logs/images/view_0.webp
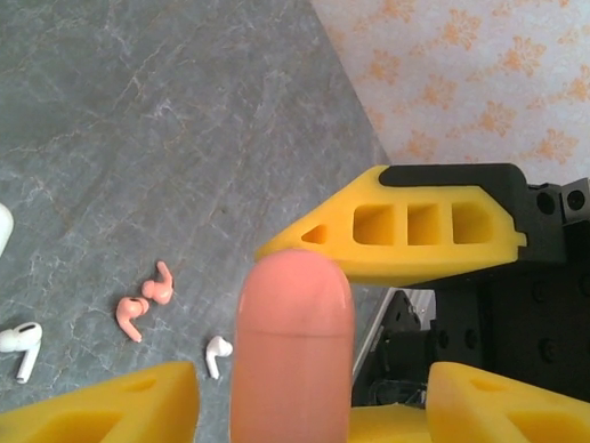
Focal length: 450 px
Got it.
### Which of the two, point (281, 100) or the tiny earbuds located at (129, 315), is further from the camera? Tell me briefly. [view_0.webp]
It's point (281, 100).

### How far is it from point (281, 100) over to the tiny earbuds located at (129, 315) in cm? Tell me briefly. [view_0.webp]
Just about 31 centimeters.

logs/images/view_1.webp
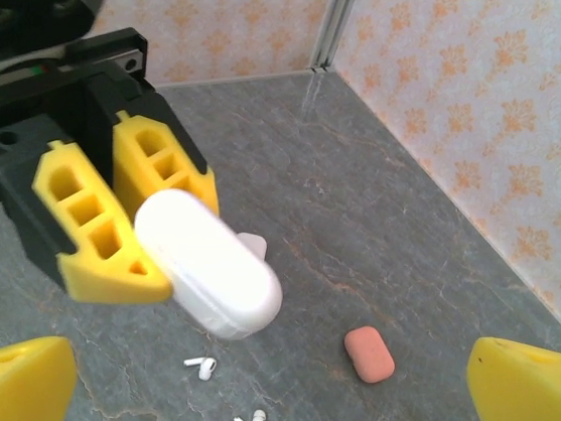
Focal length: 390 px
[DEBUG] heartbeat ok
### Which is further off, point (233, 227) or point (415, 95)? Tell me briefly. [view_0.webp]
It's point (415, 95).

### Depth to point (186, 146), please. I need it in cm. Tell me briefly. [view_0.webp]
It's 40 centimeters away.

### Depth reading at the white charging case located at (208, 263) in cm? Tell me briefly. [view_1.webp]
Roughly 13 centimeters.

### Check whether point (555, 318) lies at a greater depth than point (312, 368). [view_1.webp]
yes

